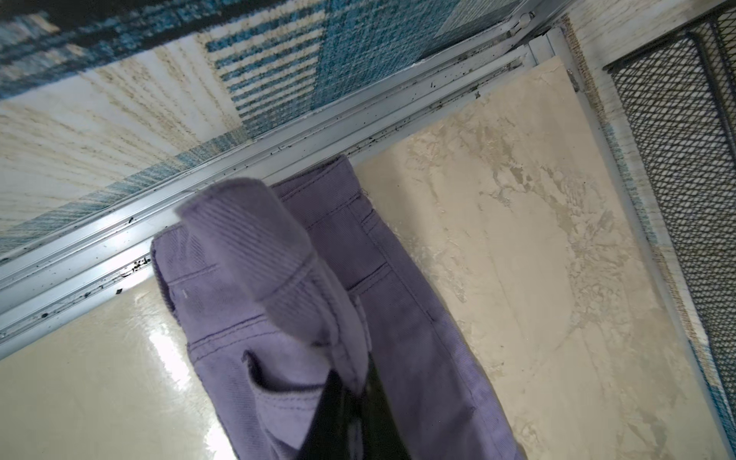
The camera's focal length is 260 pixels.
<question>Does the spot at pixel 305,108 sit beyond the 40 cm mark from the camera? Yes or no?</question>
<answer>no</answer>
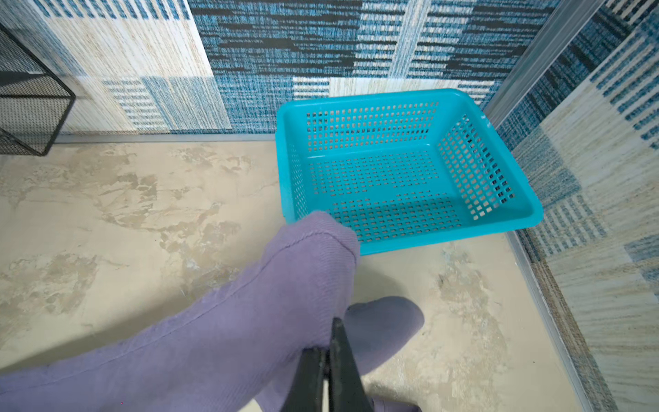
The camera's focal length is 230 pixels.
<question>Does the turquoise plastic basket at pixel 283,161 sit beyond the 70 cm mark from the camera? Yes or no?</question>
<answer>no</answer>
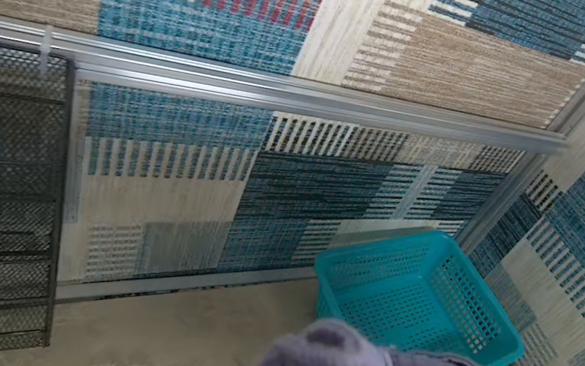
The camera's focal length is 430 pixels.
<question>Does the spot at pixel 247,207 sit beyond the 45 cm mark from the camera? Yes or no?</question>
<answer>yes</answer>
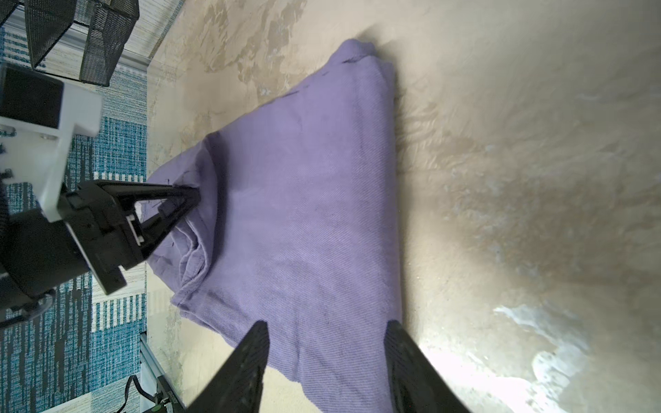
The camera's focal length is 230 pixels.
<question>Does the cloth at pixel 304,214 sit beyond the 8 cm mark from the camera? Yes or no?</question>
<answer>yes</answer>
